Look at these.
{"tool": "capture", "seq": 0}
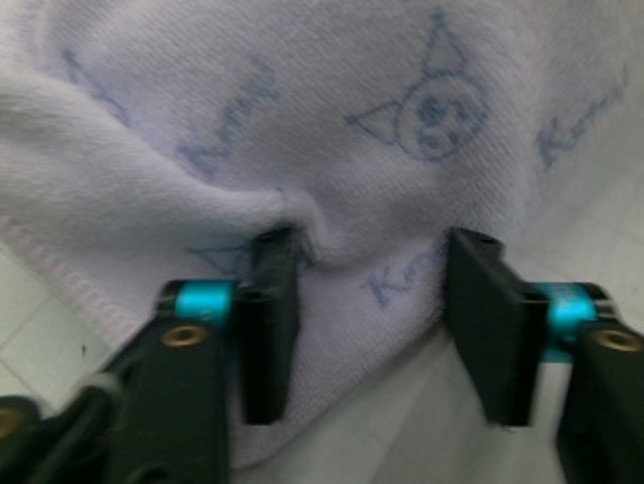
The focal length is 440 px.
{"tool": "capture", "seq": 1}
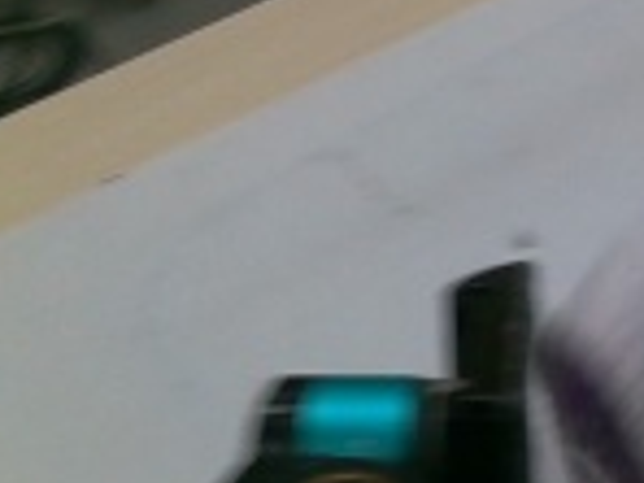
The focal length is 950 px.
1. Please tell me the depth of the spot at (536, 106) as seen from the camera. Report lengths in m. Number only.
0.278
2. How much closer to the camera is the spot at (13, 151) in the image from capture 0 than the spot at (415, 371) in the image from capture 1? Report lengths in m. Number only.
0.139
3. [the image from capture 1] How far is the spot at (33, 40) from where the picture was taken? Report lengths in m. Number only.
1.485
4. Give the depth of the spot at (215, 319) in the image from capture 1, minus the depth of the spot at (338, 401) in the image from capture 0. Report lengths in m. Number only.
0.157
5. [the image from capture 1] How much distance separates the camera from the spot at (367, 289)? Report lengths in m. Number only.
0.247
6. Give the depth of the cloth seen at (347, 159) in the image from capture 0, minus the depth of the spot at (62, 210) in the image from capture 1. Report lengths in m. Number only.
-0.199
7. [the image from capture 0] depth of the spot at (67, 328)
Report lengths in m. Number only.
0.115
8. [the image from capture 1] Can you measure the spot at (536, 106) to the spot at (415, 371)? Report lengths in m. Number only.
0.098
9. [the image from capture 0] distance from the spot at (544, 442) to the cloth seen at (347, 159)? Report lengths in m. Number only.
0.075
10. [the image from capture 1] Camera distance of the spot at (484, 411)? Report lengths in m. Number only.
0.076
